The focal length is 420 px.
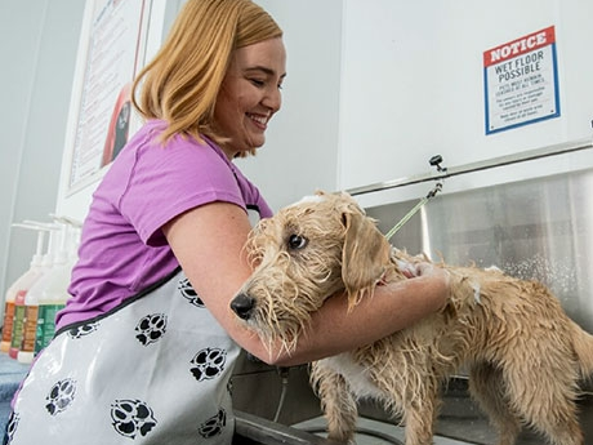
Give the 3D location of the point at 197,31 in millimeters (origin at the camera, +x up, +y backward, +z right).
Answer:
(304, -666, -157)

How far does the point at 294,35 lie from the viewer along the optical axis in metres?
1.66

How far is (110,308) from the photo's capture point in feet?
1.89

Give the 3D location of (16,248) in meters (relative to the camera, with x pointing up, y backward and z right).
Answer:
(-0.15, -2.44, -1.64)

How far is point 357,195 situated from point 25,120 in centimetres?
217

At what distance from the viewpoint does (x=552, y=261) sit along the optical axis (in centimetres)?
108

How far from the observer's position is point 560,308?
3.12 feet

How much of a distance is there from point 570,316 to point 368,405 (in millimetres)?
600

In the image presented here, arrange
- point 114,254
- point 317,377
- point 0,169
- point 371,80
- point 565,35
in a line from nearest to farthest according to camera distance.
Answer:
1. point 114,254
2. point 317,377
3. point 565,35
4. point 371,80
5. point 0,169

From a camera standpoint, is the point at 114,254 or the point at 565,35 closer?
the point at 114,254

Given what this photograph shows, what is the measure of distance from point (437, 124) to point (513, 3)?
430 mm

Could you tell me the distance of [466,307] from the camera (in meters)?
0.82

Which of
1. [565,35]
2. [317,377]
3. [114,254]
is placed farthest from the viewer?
[565,35]

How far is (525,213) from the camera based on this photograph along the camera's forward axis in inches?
44.9

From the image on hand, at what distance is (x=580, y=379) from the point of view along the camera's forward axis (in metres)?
0.98

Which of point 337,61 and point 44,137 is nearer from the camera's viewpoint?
point 337,61

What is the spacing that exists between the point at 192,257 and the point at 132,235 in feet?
0.48

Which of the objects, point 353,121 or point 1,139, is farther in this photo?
point 1,139

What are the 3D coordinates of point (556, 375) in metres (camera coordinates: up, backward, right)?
(-0.32, -0.87, 0.54)

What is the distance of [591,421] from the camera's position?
966 mm

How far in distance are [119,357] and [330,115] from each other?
1461 mm

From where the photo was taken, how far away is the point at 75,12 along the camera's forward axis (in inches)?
110

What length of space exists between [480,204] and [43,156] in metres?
2.53
